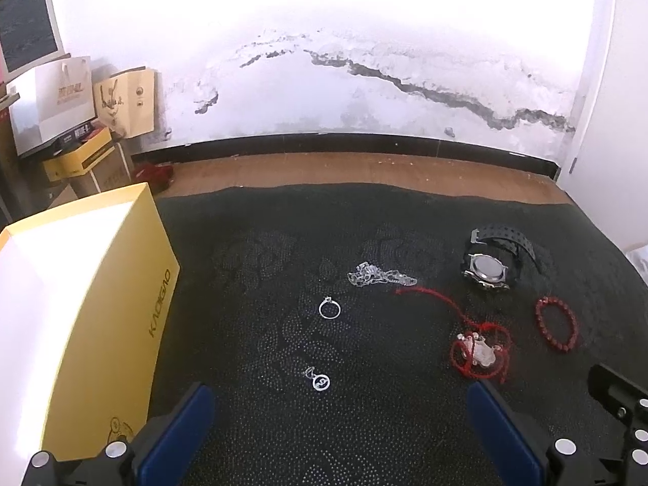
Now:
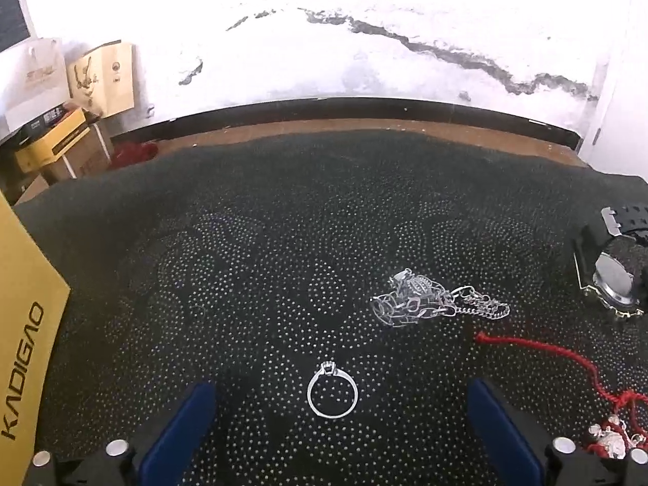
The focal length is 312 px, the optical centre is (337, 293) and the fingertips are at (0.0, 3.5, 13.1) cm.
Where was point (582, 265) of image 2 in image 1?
[466, 260]
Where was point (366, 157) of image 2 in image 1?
[351, 202]
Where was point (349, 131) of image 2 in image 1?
[342, 188]
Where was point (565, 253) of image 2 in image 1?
[460, 255]
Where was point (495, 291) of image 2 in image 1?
[411, 273]
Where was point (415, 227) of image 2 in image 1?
[372, 243]
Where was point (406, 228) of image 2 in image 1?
[367, 244]
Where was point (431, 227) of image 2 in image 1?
[381, 243]
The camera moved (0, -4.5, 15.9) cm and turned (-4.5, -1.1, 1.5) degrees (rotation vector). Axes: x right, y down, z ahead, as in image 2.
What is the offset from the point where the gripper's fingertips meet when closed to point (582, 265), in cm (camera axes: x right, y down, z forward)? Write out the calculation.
Same point in image 1: (466, 260)
Lens distortion: too large to triangulate
Depth ≈ 14.1 cm
Right of the camera ≈ 14.4 cm
Down from the camera ≈ -1.7 cm
From the fingertips = (right, down, depth) - fingertips = (14.4, -1.7, 14.1) - (0.0, 3.5, 13.1) = (14.4, -5.2, 1.0) cm
Is that point where the fingertips would close? no
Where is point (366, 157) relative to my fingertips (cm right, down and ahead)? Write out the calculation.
Same point in image 1: (351, 202)
Lens distortion: too large to triangulate
Depth ≈ 20.9 cm
Right of the camera ≈ 2.1 cm
Down from the camera ≈ -9.8 cm
From the fingertips = (right, down, depth) - fingertips = (2.1, -9.8, 20.9) - (0.0, 3.5, 13.1) = (2.1, -13.3, 7.8) cm
Is that point where the fingertips would close? no
